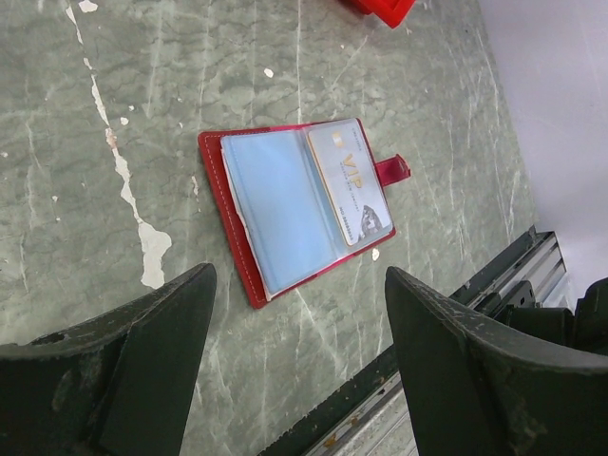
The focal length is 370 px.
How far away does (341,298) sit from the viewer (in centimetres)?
26.9

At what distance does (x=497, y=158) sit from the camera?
51.4 cm

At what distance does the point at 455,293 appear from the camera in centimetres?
38.7

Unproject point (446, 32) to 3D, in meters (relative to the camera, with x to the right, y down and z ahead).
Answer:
(0.184, -0.253, 0.472)

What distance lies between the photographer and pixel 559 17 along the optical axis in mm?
532

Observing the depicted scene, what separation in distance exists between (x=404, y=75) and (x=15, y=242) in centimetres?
36.1

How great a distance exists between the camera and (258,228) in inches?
8.61

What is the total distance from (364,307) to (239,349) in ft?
0.363

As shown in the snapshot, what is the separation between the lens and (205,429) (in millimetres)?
190

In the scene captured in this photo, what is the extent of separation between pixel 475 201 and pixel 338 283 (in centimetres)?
26.1

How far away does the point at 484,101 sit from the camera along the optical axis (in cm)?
52.0

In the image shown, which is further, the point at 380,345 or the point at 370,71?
the point at 370,71

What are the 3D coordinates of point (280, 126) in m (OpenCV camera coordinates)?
(-0.015, -0.069, 0.249)

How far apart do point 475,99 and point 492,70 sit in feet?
0.357

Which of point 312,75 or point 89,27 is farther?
point 312,75

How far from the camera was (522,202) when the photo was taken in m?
0.553

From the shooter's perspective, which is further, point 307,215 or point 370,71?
point 370,71

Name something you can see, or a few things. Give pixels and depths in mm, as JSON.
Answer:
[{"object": "card holder", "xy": [286, 210], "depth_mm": 235}]
